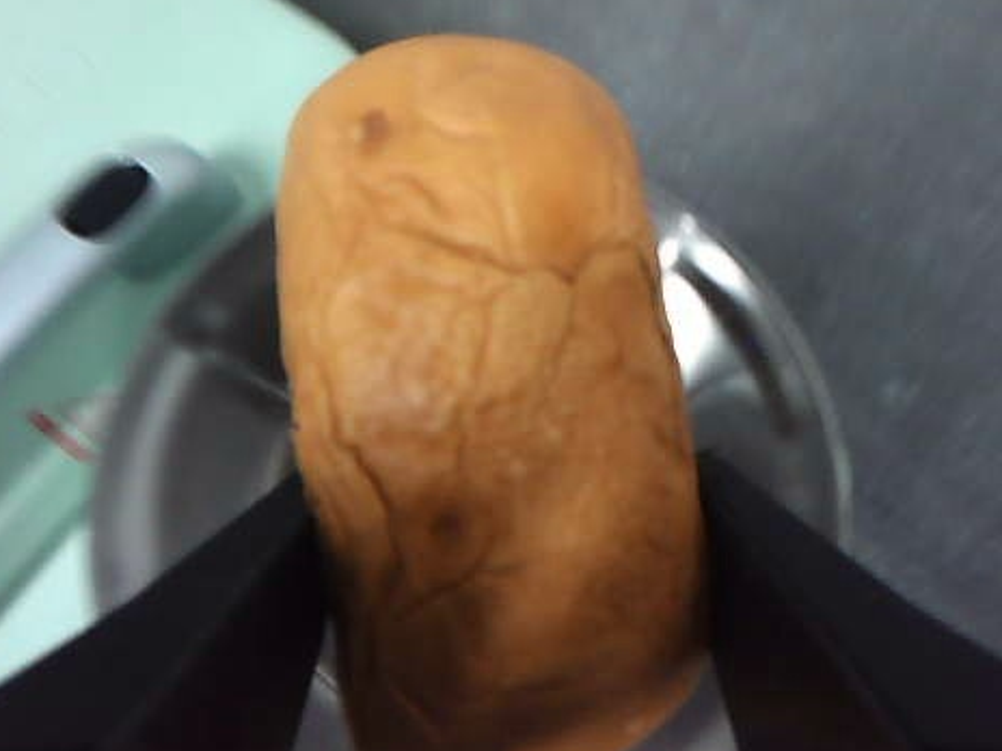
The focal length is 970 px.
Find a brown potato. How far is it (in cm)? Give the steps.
Position in the image: (495, 447)
Edge pixels: (297, 440), (680, 373)
Size in pixels = √((680 − 297)² + (440 − 373)²) = 389 px
Physical size ≈ 4.0 cm
Depth = focal length × physical size / size in pixels = 970 × 4.0 / 389 = 10.0 cm
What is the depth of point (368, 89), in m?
0.11
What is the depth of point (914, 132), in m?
0.40
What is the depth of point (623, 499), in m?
0.10
